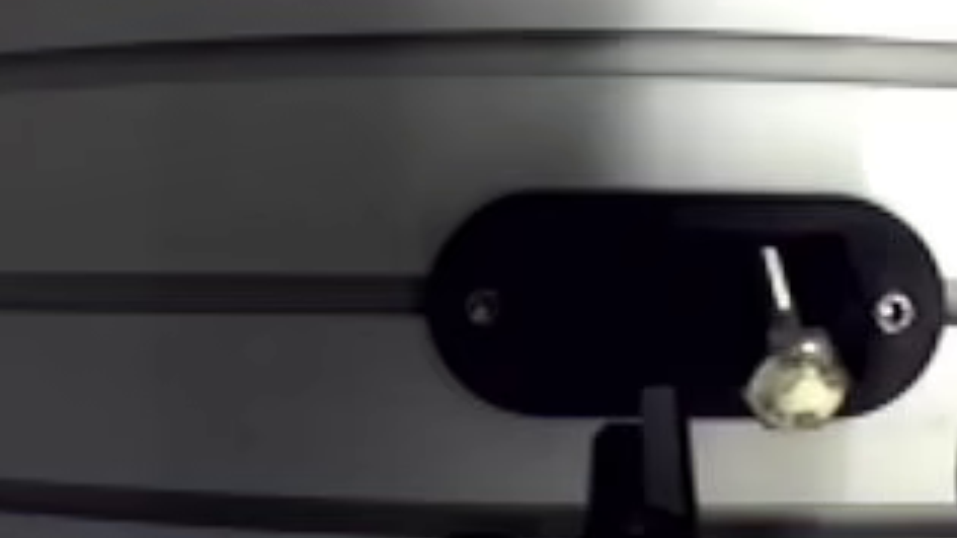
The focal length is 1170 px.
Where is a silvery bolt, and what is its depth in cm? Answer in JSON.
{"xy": [794, 363], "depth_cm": 18.8}
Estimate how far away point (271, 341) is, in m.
0.241
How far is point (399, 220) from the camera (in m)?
0.236
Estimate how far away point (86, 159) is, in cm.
23.3
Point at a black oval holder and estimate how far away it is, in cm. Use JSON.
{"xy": [682, 299], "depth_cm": 22.4}
